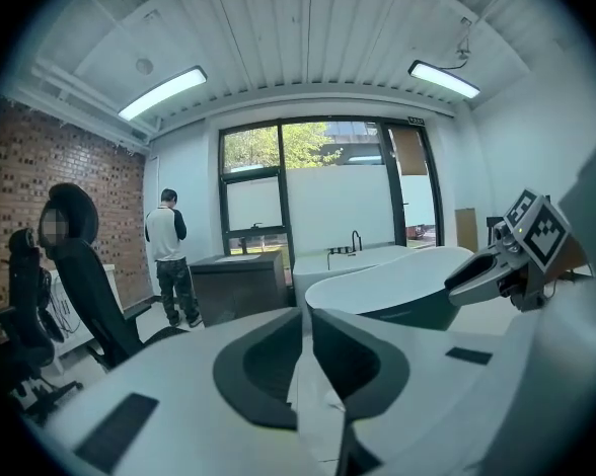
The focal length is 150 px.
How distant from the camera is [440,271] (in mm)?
1659

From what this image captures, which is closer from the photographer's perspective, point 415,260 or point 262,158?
point 415,260

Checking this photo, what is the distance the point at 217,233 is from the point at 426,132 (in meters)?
6.505

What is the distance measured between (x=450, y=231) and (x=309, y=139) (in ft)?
15.250

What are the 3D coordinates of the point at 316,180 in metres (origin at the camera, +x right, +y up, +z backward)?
(0.435, 1.363, -3.486)

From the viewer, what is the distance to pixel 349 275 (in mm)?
1942

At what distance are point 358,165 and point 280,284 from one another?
326.8cm

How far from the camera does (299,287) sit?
89.06 inches

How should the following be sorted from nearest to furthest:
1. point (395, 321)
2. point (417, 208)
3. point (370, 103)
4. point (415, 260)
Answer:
point (395, 321)
point (415, 260)
point (370, 103)
point (417, 208)

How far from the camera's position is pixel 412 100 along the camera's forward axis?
251.5cm

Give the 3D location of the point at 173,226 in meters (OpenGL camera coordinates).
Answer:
(-2.106, 0.165, -2.265)

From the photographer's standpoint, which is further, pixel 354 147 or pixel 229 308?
pixel 354 147

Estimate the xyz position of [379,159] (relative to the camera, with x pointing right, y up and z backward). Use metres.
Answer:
(2.108, 2.044, -3.394)

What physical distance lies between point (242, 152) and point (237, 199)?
122.2cm

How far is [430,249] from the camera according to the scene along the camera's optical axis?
1.887 m

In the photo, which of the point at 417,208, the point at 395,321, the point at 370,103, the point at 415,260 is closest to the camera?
the point at 395,321

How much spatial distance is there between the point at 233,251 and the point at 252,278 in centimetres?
193.6

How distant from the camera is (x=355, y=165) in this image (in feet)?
11.250

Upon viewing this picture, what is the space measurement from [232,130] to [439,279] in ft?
17.618

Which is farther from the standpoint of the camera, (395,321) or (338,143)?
(338,143)

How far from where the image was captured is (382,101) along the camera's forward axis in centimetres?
273.5

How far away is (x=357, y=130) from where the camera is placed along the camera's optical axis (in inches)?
132.18

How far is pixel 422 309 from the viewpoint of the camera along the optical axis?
1070 mm
